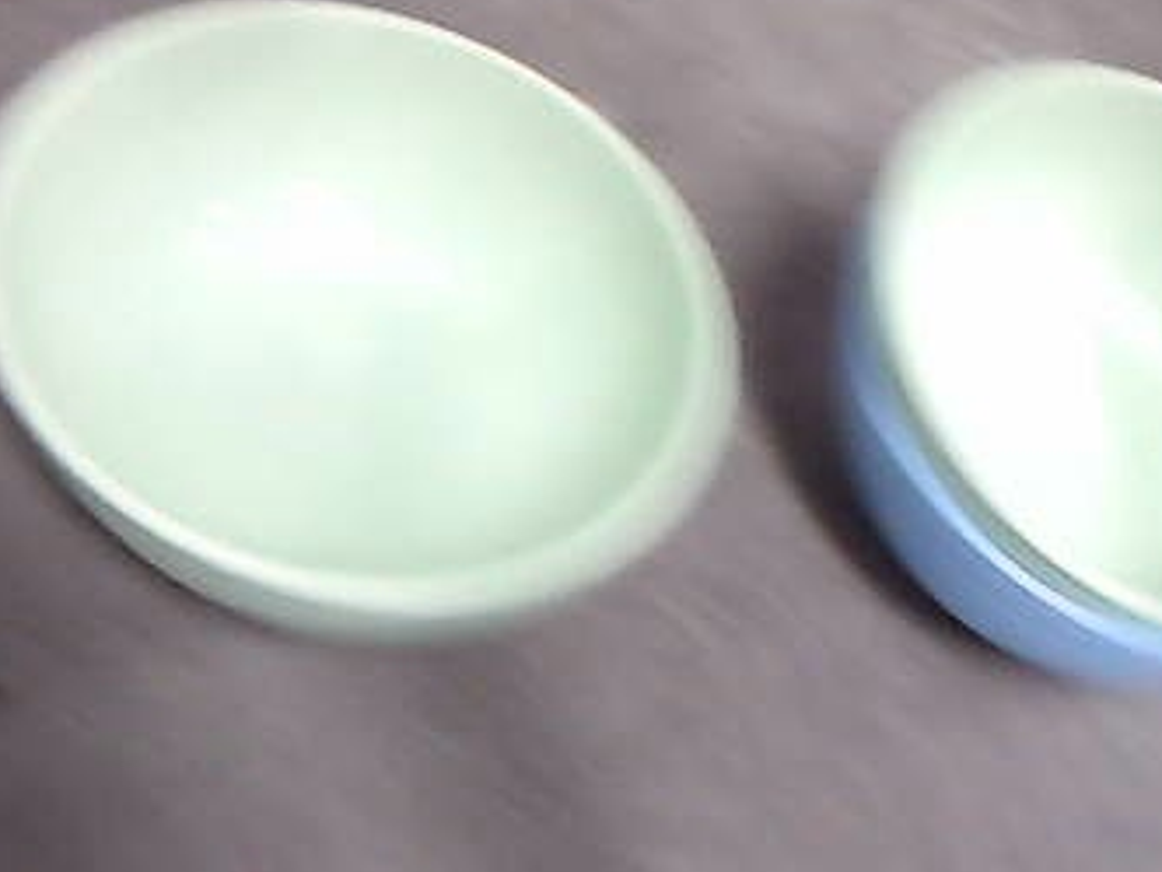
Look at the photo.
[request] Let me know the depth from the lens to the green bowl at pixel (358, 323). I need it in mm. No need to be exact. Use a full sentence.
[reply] The green bowl at pixel (358, 323) appears at a camera distance of 359 mm.
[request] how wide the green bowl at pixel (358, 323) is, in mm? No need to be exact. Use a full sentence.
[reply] To fit around the green bowl at pixel (358, 323), the fingers should spread 144 mm.
